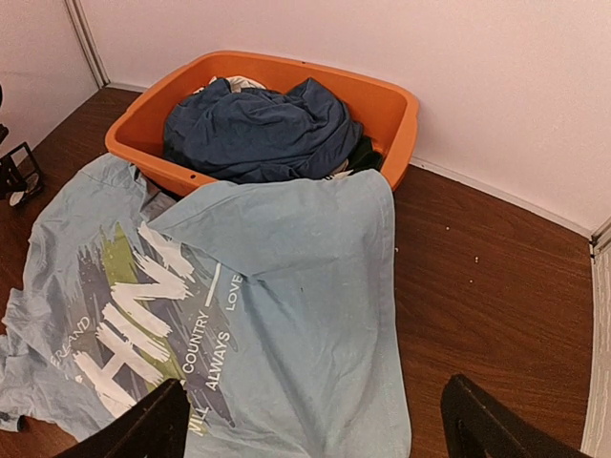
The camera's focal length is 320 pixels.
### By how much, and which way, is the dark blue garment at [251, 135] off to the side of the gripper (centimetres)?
left 8.1

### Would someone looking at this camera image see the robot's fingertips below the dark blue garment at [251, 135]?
yes

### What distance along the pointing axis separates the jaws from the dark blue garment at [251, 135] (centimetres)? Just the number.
36.6

